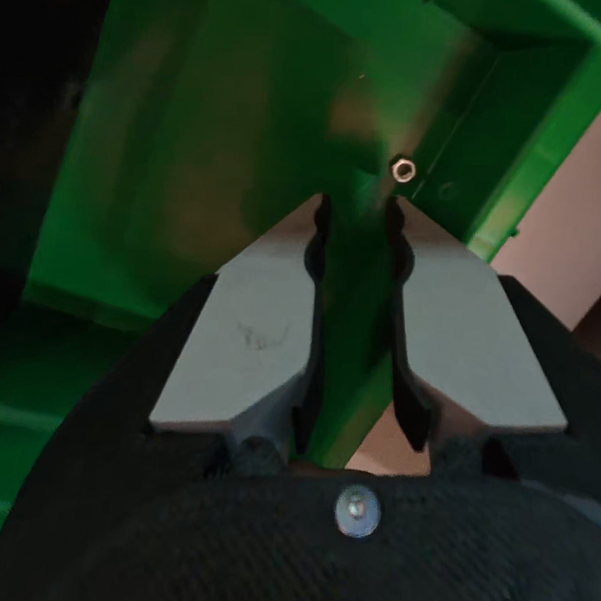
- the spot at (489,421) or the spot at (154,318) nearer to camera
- The spot at (489,421) and the spot at (154,318) differ in depth, and the closer of them is the spot at (489,421).
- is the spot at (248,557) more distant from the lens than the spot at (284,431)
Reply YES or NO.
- NO
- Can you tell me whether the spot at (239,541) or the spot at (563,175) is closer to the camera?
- In this photo, of the spot at (239,541) and the spot at (563,175), the one closer to the camera is the spot at (239,541).
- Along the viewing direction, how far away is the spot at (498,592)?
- From where the picture was taken, the spot at (498,592) is about 47 millimetres away.
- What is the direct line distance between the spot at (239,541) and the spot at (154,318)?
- The real-world distance between the spot at (239,541) and the spot at (154,318) is approximately 160 millimetres.
